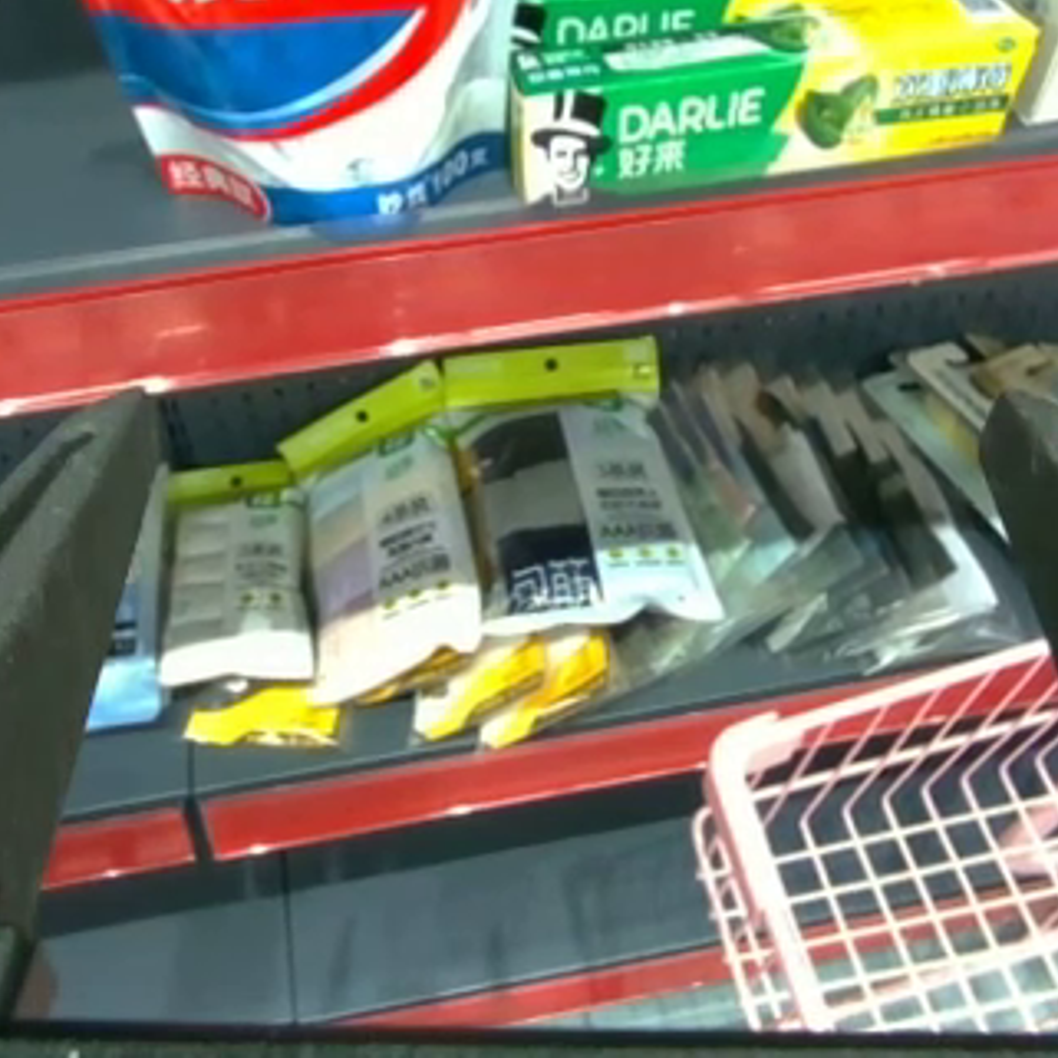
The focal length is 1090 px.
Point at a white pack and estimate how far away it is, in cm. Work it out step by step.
Location: (238, 611)
Edge pixels: (171, 577), (302, 570)
Span in pixels = √((302 − 171)² + (577 − 570)²) = 131 px
True span ≈ 8.4 cm
Distance = focal length × true span ÷ span in pixels = 1090 × 8.4 ÷ 131 = 69.9 cm
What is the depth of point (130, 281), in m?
0.354
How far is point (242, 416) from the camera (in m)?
0.780
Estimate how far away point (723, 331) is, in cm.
78.4
